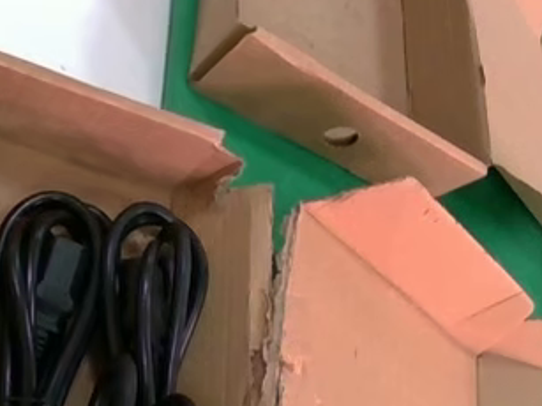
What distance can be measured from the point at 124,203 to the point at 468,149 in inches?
8.75

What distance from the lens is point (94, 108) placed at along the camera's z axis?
28.2 cm

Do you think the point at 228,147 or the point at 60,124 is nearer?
the point at 60,124

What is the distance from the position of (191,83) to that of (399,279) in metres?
0.151

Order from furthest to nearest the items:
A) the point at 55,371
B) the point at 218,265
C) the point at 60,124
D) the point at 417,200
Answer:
the point at 417,200 > the point at 218,265 > the point at 60,124 > the point at 55,371

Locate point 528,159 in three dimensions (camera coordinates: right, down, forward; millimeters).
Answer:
(173, -28, 510)

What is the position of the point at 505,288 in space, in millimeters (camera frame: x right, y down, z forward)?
(124, 47, 389)

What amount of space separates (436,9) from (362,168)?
0.165 meters

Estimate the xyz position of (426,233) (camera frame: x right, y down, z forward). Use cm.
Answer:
(7.5, 1.6, 35.8)

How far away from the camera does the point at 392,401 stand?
0.342m

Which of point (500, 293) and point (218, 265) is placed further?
point (500, 293)

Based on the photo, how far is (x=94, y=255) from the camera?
28.1 centimetres

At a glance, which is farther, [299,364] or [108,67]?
[108,67]

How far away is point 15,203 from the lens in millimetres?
288

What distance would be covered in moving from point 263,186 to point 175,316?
0.292 feet

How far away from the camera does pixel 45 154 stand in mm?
306

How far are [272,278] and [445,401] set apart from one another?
0.447 feet

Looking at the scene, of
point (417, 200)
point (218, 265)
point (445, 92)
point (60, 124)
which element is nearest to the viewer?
point (60, 124)

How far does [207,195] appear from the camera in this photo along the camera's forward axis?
1.098 feet

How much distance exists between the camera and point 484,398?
0.410 meters

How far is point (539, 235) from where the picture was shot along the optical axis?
526 mm

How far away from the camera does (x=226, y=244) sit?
0.323m

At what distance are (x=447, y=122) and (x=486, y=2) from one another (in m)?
0.135
